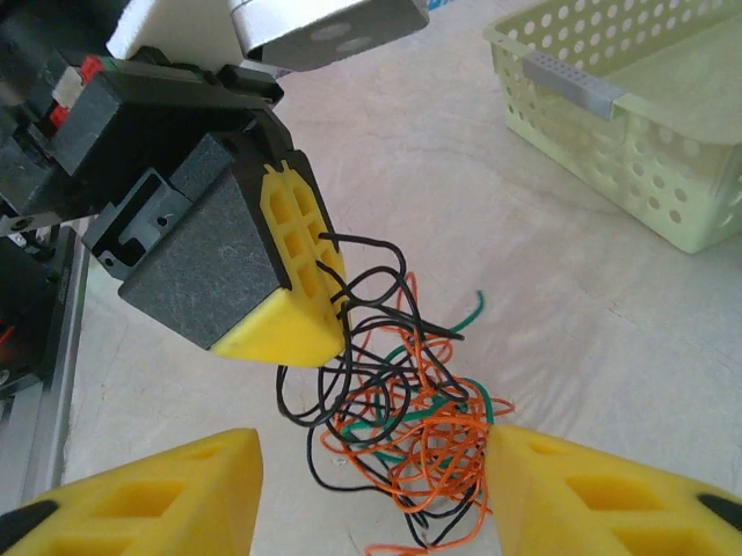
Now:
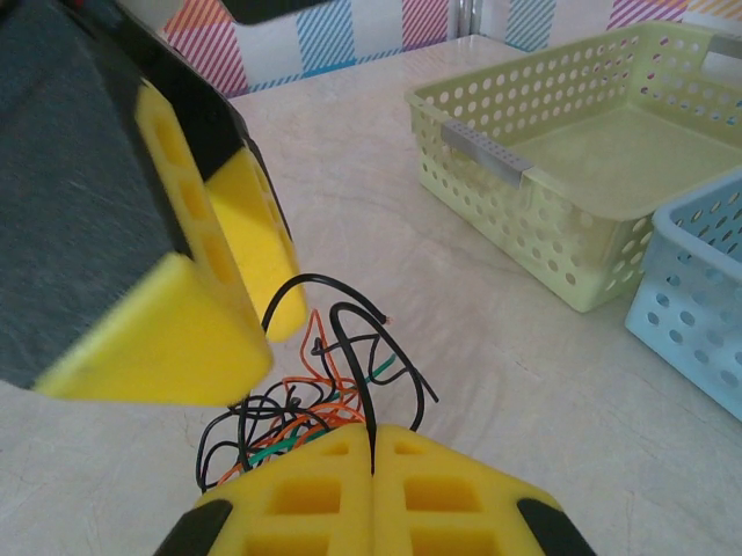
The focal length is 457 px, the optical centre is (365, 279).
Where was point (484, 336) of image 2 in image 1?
[573, 283]
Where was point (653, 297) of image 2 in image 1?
out of view
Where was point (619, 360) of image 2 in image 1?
[735, 305]
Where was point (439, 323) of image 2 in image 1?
[526, 272]
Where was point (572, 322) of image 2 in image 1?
[677, 265]
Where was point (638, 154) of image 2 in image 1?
out of view
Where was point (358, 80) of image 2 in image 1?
[442, 23]
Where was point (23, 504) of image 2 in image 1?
[163, 432]
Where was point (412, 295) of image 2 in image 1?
[496, 244]
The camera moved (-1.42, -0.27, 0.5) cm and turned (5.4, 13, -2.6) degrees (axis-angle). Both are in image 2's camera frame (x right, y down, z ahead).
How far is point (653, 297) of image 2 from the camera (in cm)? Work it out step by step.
Match in image 1: out of view, so can't triangulate
Depth ≈ 24.3 cm
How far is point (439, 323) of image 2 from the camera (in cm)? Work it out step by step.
Match in image 1: (526, 272)
Lens distortion: small
With the camera's turn undone = (526, 272) rotated by (-5.4, -13, 2.6) degrees = (416, 319)
Disparity in x = 416 − 439 = -23 px
Pixels from centre = 416 − 365 = 51 px
Depth = (focal length × move right − pixels from centre × move ahead) ÷ disparity = (457 × (-1.42) − 51 × 0.5) ÷ (-23) = (-648.94 − 25.5) ÷ (-23) = -674.44 ÷ (-23) = 29.3 cm
